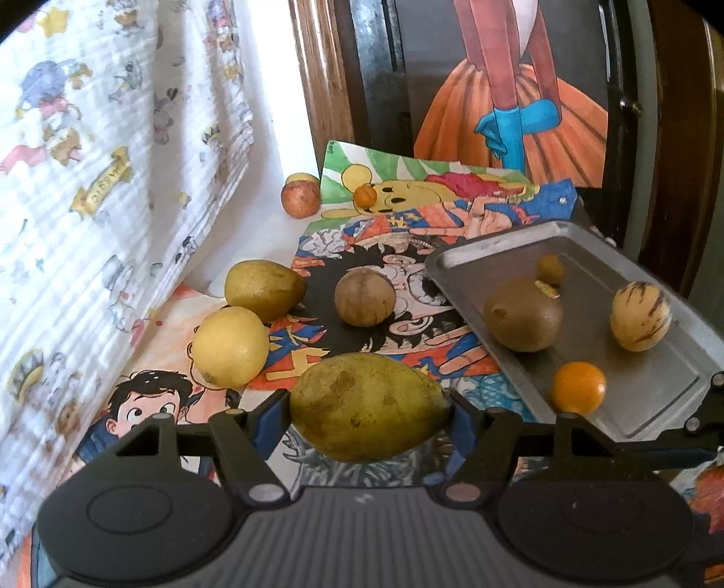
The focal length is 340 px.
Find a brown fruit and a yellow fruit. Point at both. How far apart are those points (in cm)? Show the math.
Brown fruit: pixel (365, 296), depth ≈ 25.3 cm
Yellow fruit: pixel (232, 339), depth ≈ 21.4 cm
Gap in the image plane ≈ 9.5 cm
Depth gap = 25.3 − 21.4 = 3.9 cm
Straight-line distance = √(gap in the image plane² + depth gap²) = √(9.5² + 3.9²) = 10.3 cm
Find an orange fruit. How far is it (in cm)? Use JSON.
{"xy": [579, 382], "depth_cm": 16.5}
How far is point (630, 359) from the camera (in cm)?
19.3
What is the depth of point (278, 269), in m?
0.280
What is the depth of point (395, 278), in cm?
33.1
